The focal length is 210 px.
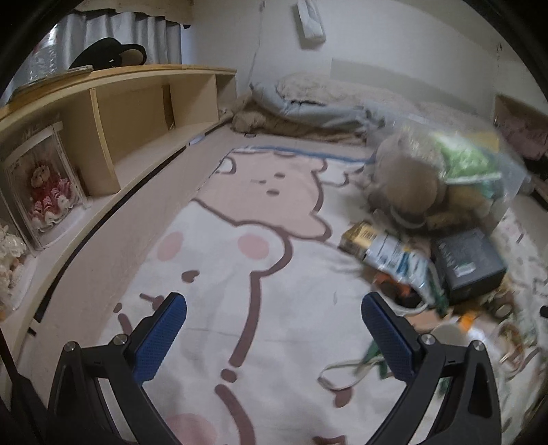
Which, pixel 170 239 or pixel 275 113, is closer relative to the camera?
pixel 170 239

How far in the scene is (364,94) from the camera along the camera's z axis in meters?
0.696

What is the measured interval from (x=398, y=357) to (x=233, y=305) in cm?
17.0

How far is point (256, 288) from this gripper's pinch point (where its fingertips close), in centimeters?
10.1

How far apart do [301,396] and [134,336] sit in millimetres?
141

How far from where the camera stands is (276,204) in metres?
0.368

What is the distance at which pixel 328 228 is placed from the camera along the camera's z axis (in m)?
0.334

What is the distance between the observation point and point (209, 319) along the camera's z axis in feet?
0.613

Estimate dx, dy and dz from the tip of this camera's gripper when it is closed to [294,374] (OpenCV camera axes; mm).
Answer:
(19, 87, 22)

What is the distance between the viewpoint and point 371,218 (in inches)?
14.00

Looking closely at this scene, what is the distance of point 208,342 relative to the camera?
0.168 meters

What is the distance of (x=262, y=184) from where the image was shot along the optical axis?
1.395 ft

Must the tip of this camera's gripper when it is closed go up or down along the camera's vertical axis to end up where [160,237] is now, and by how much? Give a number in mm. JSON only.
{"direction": "up", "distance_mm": 31}

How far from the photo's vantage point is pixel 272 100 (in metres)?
0.673

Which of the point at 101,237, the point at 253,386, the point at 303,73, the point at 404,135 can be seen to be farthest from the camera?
the point at 303,73

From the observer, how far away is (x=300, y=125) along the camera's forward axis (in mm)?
741

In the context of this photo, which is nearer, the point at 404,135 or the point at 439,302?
the point at 439,302

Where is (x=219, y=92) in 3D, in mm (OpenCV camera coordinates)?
(-321, -868, 1048)

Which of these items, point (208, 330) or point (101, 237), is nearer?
point (208, 330)

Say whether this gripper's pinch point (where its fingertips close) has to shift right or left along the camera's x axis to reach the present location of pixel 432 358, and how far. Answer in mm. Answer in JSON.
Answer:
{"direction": "right", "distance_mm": 57}

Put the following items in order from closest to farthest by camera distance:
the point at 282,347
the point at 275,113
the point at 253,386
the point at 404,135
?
the point at 253,386
the point at 282,347
the point at 404,135
the point at 275,113

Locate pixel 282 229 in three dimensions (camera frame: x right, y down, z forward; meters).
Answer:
(0.015, -0.008, 0.316)

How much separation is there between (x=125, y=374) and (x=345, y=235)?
0.286m

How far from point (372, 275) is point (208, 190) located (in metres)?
0.296

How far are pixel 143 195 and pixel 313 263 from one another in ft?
1.255

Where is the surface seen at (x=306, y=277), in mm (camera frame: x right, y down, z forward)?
(42, 51, 249)

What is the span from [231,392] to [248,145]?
2.212 ft
